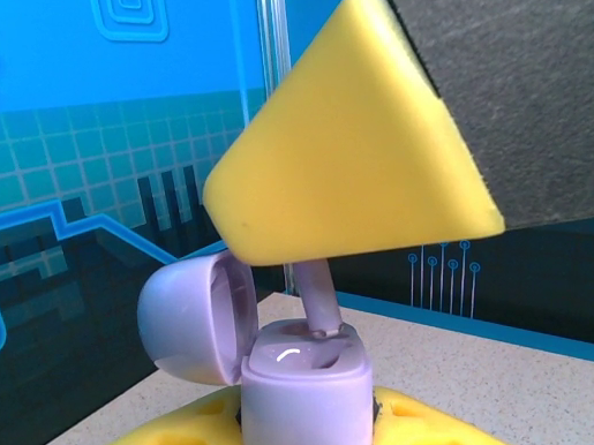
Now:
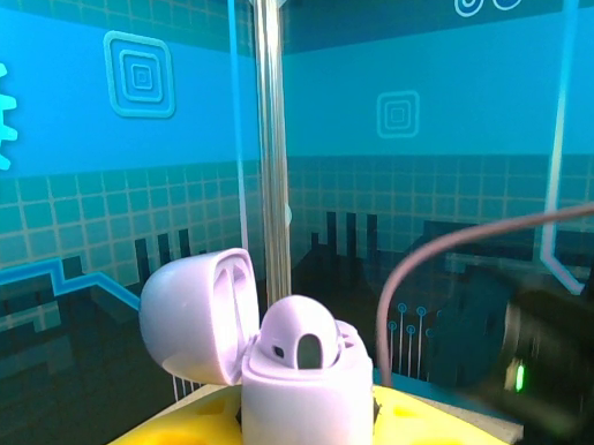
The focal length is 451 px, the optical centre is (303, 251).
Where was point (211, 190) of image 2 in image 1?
[215, 123]
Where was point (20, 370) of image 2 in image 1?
[30, 318]
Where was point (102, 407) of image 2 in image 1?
[119, 353]
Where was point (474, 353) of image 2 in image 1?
moved
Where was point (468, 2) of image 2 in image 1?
out of view
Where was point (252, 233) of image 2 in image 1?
hidden
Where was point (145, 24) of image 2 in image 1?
out of view
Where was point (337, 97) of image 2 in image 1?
hidden
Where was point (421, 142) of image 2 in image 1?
hidden
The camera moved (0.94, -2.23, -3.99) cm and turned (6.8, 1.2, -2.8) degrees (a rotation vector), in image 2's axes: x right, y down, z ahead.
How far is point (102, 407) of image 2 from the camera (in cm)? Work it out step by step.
In image 1: (119, 353)
Lens distortion: small
With the camera's turn undone = (119, 353) rotated by (-6.8, -1.2, 2.8) degrees = (95, 402)
Parallax in x = 95 - 102 = -7 px, too small to triangulate
Depth by eye ≈ 66.0 cm
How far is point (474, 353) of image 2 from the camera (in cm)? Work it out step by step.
In image 1: it moved, so can't triangulate
Depth by eye ≈ 20.1 cm
